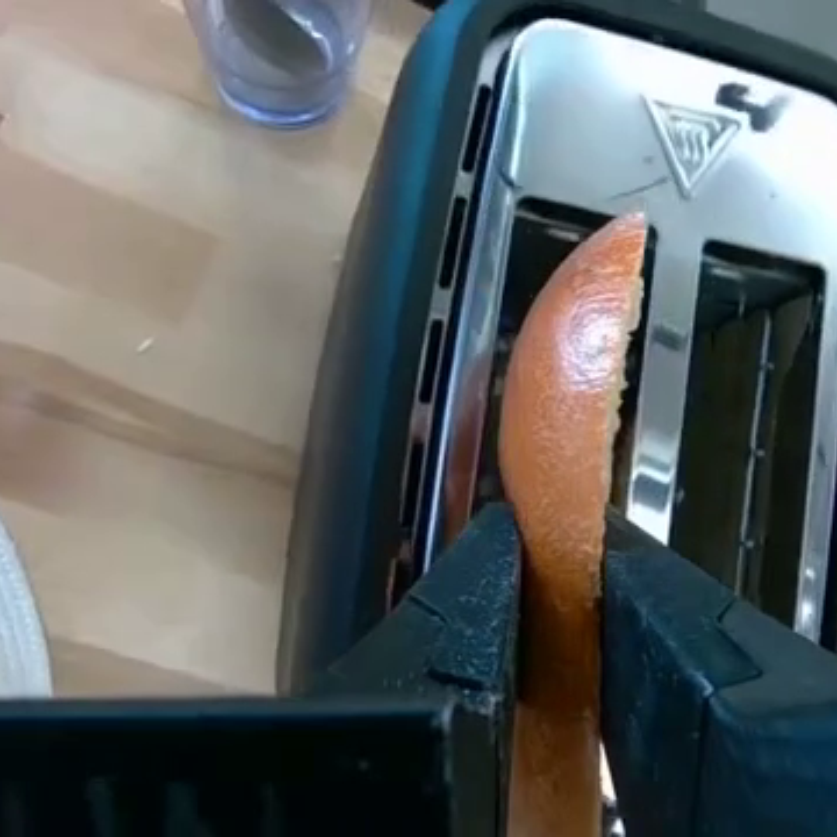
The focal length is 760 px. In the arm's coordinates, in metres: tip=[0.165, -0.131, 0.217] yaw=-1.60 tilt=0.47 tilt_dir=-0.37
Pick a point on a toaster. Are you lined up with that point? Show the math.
Toaster: pixel (584, 112)
Spot straight below the gripper: (425, 508)
Gap right in the image ≈ 0.020 m
Gap up in the image ≈ 0.095 m
Image right, in the arm's axes = (cos(yaw), sin(yaw)) = (cos(-1.60), sin(-1.60)) = (-0.029, -1.000)
Image up, in the arm's axes = (-sin(yaw), cos(yaw)) = (1.000, -0.029)
Move = gap right · image right + gap up · image up = 0.020 · (-0.029, -1.000) + 0.095 · (1.000, -0.029) = (0.094, -0.023) m
Goal = tip + move = (0.165, -0.131) + (0.094, -0.023) = (0.259, -0.154) m
Distance to move = √(0.094² + (-0.023)²) = 0.097 m
Lined up (within 0.02 m)? 0.097 ≥ 0.02, so no
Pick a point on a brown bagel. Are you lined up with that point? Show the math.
Brown bagel: pixel (566, 375)
Spot straight below the gripper: (425, 508)
Gap right in the image ≈ -0.002 m
Gap up in the image ≈ 0.024 m
Image right, in the arm's axes = (cos(yaw), sin(yaw)) = (cos(-1.60), sin(-1.60)) = (-0.029, -1.000)
Image up, in the arm's axes = (-sin(yaw), cos(yaw)) = (1.000, -0.029)
Move = gap right · image right + gap up · image up = -0.002 · (-0.029, -1.000) + 0.024 · (1.000, -0.029) = (0.024, 0.001) m
Goal = tip + move = (0.165, -0.131) + (0.024, 0.001) = (0.189, -0.130) m
Distance to move = √(0.024² + 0.001²) = 0.024 m
Lined up (within 0.02 m)? 0.024 ≥ 0.02, so no
